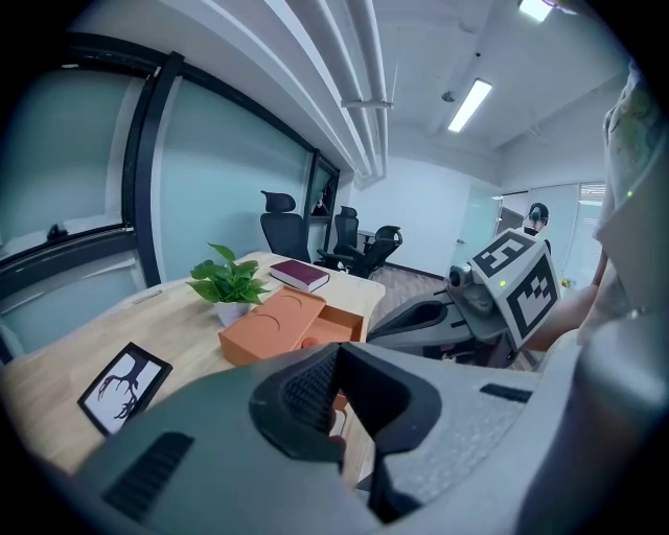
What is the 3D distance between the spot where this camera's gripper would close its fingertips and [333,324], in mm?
361

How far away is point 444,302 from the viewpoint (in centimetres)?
15.6

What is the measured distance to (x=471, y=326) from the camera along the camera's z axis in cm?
10.4

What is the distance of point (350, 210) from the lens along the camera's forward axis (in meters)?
2.538

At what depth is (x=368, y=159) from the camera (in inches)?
95.14

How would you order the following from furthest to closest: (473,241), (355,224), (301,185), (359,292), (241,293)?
1. (473,241)
2. (355,224)
3. (301,185)
4. (359,292)
5. (241,293)

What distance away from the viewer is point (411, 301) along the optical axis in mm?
192

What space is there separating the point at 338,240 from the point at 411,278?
6.331 feet

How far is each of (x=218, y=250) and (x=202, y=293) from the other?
13.3 centimetres

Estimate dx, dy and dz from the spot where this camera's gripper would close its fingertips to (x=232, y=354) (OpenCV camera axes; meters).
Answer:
(-0.213, 0.123, 0.147)

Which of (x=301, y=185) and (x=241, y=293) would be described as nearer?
(x=241, y=293)

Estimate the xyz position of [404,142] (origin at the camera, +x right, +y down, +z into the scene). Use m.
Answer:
(1.553, -2.828, 2.891)

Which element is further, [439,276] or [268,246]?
[439,276]

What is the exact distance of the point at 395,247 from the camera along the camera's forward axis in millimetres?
1338

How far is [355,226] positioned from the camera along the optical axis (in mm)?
2695

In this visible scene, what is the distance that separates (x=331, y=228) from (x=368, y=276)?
1.647 m

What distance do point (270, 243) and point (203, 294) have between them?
0.748 metres

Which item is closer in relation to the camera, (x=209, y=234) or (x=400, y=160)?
(x=209, y=234)

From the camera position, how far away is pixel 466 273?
0.445 feet

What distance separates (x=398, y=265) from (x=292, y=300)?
3620 mm

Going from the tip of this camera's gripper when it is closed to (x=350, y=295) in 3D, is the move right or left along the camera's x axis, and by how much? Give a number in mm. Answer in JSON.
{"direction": "right", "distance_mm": 55}

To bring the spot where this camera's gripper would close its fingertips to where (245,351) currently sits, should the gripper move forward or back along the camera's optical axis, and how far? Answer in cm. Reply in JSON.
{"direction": "forward", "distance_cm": 13.2}

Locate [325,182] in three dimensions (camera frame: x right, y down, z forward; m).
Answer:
(-0.179, -1.480, 2.578)

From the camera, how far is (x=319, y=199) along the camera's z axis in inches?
106.57

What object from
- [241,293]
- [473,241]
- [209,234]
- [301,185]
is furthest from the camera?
[473,241]

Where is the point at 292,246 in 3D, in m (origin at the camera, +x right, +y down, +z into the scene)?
(-0.346, -0.161, 1.219)

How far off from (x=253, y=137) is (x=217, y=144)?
1.108 ft
